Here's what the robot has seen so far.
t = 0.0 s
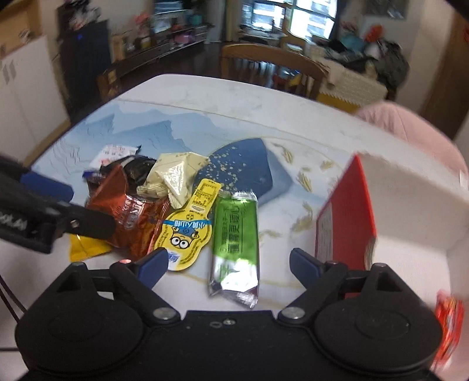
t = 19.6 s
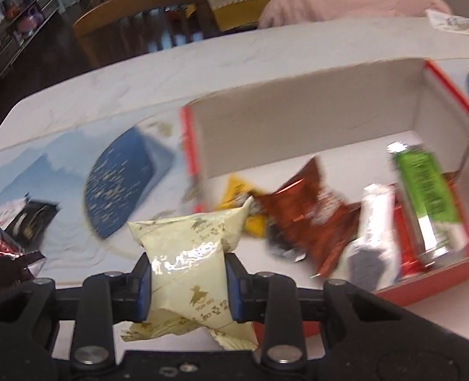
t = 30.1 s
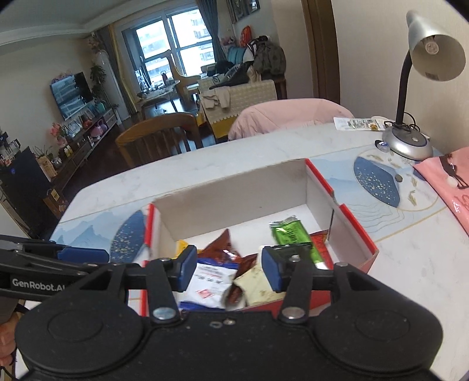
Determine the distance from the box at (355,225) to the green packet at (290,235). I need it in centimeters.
Estimated: 9.3 centimeters.

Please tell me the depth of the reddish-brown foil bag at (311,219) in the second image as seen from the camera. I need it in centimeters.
27.8 centimeters, roughly.

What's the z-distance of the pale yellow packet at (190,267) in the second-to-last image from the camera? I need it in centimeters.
I'd estimate 12.9 centimeters.

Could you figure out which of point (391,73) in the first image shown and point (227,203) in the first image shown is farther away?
Point (391,73) in the first image shown is deeper.

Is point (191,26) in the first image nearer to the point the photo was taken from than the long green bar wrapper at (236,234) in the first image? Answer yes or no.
no

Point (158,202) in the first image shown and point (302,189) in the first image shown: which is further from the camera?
It's point (302,189) in the first image shown.

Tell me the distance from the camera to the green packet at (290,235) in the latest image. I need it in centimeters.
I'd say 29.6 centimeters.

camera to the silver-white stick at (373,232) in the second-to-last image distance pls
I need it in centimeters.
Around 27.9 centimeters.

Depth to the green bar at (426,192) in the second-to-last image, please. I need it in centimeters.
Somewhere near 25.0 centimeters.

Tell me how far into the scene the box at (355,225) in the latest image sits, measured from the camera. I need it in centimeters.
The depth is 23.8 centimeters.

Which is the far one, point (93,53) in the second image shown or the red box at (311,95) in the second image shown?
Farther: point (93,53) in the second image shown

